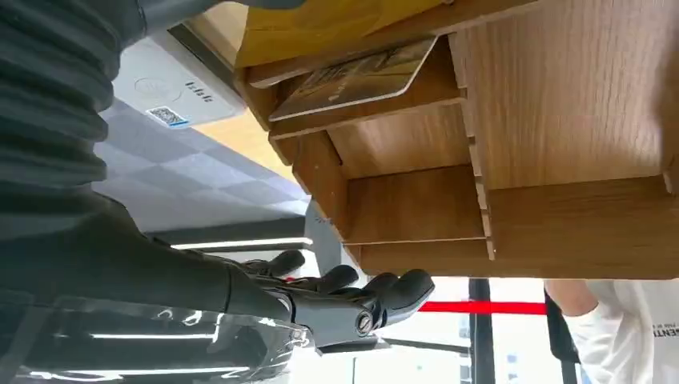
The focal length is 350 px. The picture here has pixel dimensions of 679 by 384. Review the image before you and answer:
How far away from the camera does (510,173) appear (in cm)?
23.0

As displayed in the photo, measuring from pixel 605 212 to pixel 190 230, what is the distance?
4.628 metres

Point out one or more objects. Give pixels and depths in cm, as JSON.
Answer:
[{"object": "card", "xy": [357, 77], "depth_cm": 12.6}]

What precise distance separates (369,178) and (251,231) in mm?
3783

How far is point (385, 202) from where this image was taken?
0.248 meters

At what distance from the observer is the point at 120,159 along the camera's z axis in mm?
2438

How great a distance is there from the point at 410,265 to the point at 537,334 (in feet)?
11.245

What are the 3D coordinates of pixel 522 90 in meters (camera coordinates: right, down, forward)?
(0.098, -0.056, 0.184)

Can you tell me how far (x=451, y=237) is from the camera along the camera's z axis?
21.8cm

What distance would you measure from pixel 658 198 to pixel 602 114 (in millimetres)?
66

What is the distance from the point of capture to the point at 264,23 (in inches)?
6.28

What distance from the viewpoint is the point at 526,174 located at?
22.7 cm

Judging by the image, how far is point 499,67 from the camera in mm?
177

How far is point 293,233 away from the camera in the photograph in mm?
3596

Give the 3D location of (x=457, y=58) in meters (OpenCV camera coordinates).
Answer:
(0.045, -0.052, 0.133)

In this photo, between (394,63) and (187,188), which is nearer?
(394,63)

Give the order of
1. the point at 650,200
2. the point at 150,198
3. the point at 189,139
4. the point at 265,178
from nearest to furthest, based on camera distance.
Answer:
the point at 650,200
the point at 189,139
the point at 265,178
the point at 150,198

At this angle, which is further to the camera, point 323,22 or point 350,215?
point 350,215
